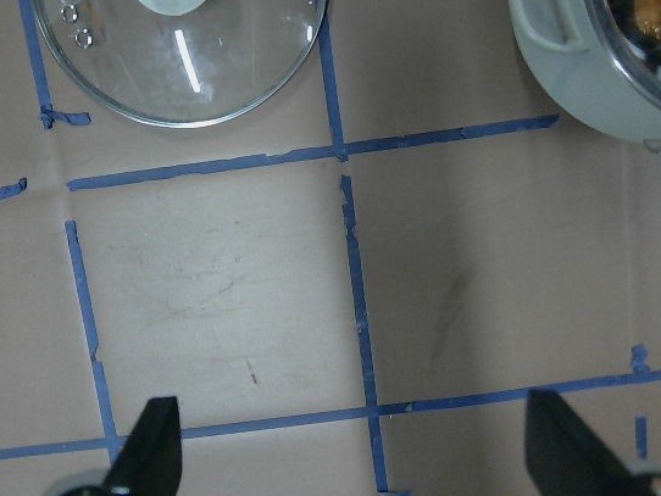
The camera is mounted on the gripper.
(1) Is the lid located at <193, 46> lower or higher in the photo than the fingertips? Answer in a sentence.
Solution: The lid located at <193, 46> is higher in the photo.
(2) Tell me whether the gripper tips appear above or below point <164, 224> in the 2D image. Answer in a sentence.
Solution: The gripper tips appear below point <164, 224> in the 2D image.
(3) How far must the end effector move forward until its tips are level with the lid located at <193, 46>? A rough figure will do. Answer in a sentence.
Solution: The remaining forward travel before the fingers are even with the lid located at <193, 46> is 0.32m.
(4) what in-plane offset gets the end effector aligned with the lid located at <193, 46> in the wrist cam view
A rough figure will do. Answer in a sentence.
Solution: You point straight at the lid located at <193, 46> after moving 0.10m to the left and 0.16m up.
